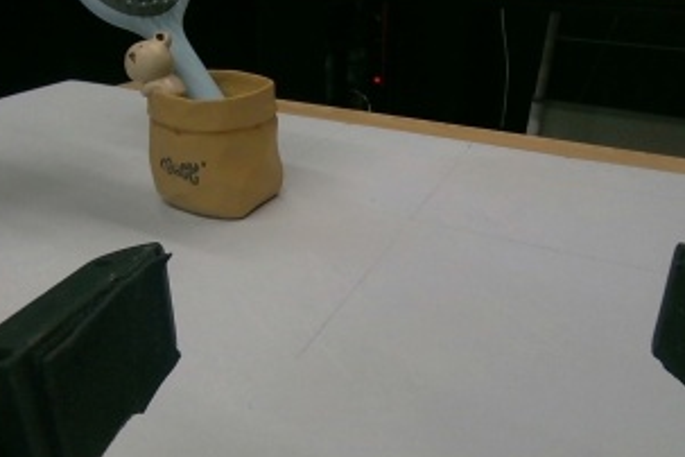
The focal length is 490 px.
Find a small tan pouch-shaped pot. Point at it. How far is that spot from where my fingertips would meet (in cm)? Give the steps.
Where the fingertips would meet: pixel (411, 275), depth ≈ 11.2 cm
Small tan pouch-shaped pot: pixel (215, 150), depth ≈ 28.6 cm
Forward = object depth − fingertip depth = 28.6 − 11.2 = 17.4 cm
Right of the fingertips ≈ -10.0 cm
Down from the fingertips ≈ -6.2 cm
Distance = √(forward² + right² + down²) = √(17.4² + (-10.0)² + (-6.2)²) = 21.0 cm
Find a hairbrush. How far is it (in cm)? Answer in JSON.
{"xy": [139, 3], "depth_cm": 29.0}
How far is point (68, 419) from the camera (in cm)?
6.1
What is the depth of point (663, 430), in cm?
17.9
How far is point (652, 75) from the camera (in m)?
1.47
